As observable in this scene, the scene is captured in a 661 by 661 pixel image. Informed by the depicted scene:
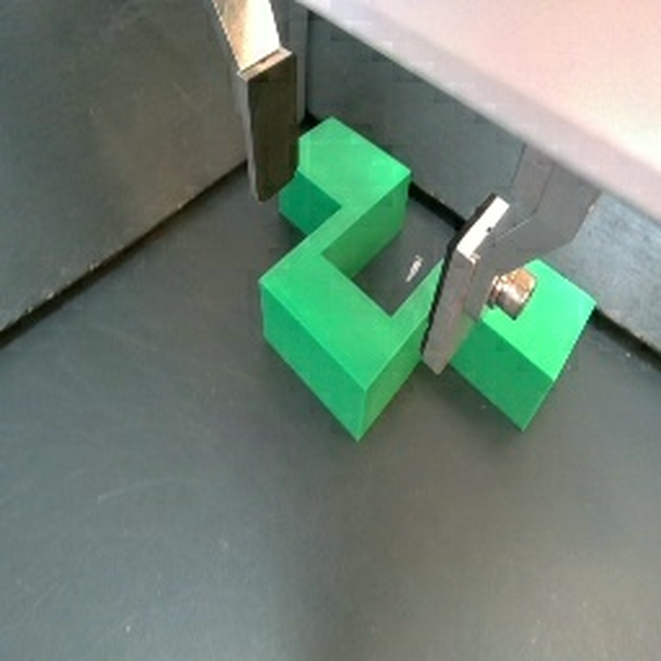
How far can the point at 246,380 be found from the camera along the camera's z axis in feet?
0.61

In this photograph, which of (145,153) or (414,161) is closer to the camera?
(145,153)

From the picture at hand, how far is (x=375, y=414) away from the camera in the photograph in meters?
0.17

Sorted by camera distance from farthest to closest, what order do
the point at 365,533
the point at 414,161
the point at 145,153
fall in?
the point at 414,161 > the point at 145,153 > the point at 365,533

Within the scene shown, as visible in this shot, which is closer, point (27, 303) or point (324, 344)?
point (324, 344)

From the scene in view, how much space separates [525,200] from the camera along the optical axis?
0.09 metres

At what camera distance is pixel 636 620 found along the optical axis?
143mm

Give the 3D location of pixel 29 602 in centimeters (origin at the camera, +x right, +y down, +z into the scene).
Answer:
(-10.1, 7.0, 13.9)

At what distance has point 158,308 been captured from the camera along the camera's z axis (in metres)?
0.20

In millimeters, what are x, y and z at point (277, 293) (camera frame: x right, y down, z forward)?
(-19, -13, 172)

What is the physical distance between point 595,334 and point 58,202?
0.28 meters

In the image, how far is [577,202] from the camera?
0.280 feet

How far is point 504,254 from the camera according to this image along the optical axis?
0.10 meters

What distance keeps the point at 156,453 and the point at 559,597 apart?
0.16 metres

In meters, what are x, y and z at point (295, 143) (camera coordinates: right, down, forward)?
(-0.011, -0.059, 0.166)

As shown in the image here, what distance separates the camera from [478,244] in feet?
0.35

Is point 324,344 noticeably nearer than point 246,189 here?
Yes

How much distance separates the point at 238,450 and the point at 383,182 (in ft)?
0.41

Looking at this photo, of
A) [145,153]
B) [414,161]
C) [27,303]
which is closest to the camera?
[27,303]

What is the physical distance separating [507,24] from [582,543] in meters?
0.15

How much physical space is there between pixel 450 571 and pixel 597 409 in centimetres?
9.6

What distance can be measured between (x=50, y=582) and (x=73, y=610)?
0.042 ft

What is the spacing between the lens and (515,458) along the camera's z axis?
17.2 centimetres
